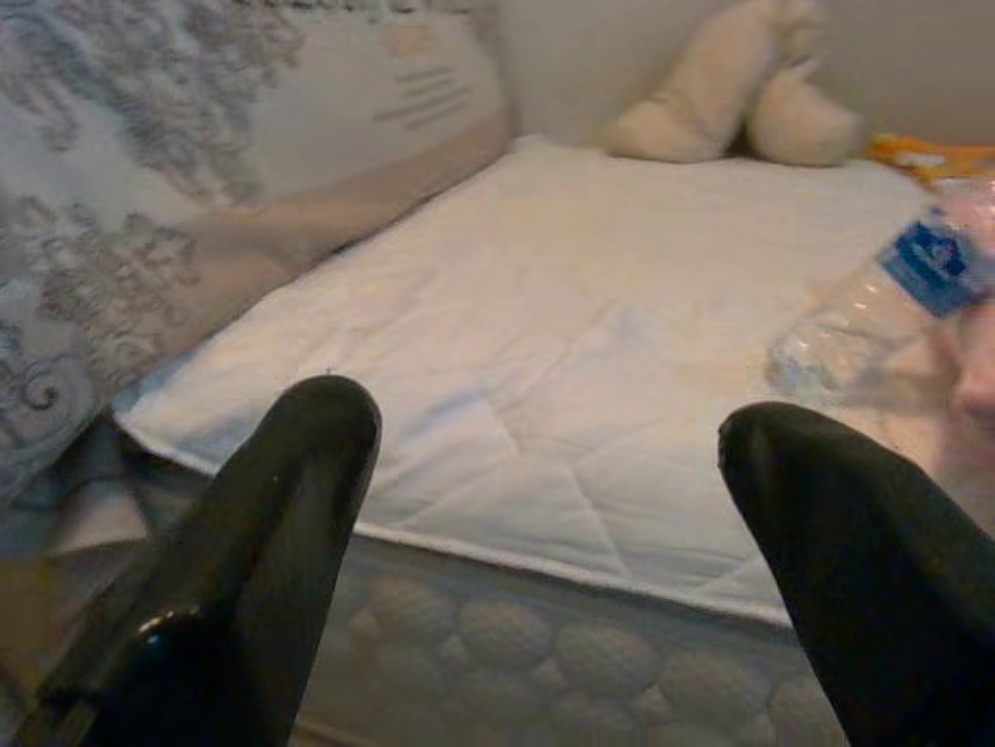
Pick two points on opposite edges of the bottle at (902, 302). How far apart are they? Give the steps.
True size ≈ 5.8 cm
Edges: (867, 263), (925, 329)
Size in the image = √((925 − 867)² + (329 − 263)²) = 88 px
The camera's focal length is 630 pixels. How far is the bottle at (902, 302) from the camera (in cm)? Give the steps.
Depth = focal length × true size ÷ size in the image = 630 × 5.8 ÷ 88 = 41.5 cm
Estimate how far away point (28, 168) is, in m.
0.420
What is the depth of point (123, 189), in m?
0.480
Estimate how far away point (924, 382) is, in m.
0.469
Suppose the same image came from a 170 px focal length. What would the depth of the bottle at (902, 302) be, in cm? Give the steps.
Depth = focal length × true size ÷ size in the image = 170 × 5.8 ÷ 88 = 11.2 cm
